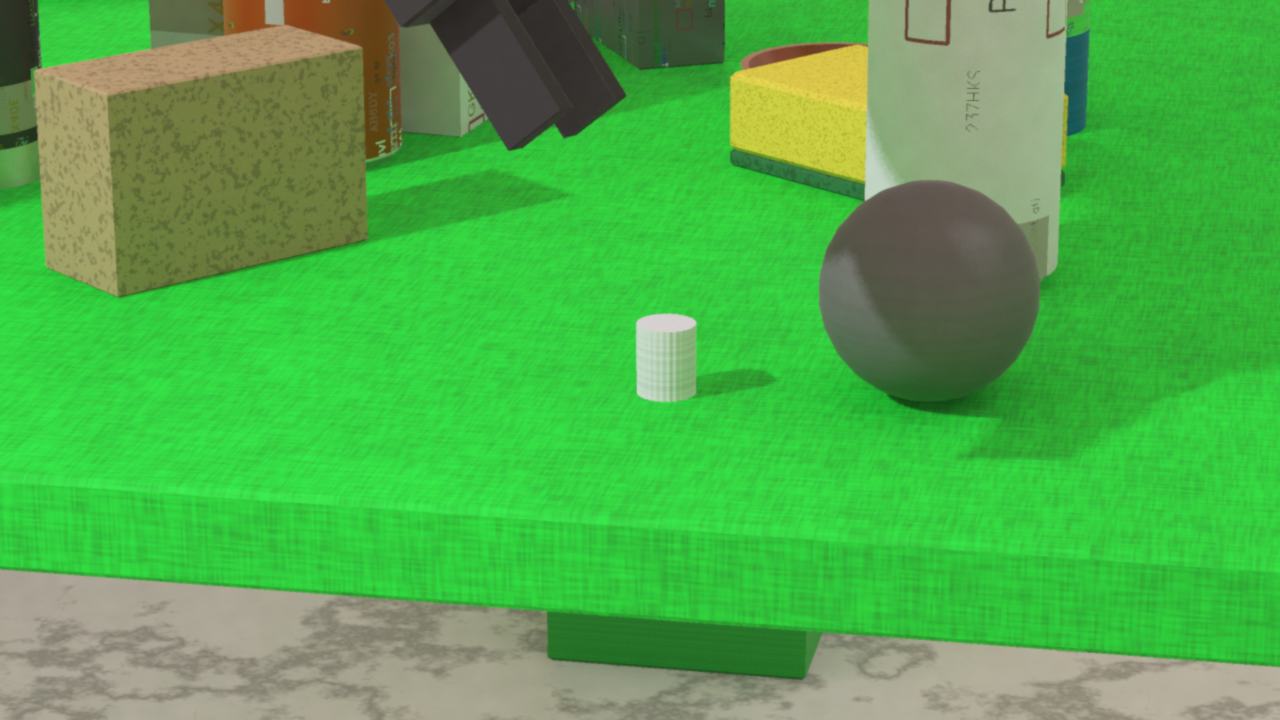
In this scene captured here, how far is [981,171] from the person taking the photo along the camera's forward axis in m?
1.10

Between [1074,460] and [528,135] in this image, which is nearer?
[528,135]

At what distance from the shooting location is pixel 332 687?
2855 mm

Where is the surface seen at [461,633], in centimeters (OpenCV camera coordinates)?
(-15.6, 24.0, 296.4)

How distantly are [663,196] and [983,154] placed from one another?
178mm

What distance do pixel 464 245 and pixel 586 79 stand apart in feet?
0.92

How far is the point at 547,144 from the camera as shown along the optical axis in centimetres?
131.6

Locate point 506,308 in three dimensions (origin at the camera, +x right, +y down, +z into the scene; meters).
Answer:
(-0.044, -0.017, 1.115)

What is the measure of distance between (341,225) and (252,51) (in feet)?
0.23

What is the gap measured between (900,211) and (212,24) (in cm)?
43.6

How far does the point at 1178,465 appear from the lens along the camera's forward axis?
97.1 cm

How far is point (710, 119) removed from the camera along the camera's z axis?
135.2 centimetres

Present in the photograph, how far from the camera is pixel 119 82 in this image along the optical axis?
1118mm

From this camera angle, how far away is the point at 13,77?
1.25 meters

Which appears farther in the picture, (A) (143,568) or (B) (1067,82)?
(B) (1067,82)

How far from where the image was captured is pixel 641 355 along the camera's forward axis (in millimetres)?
1025
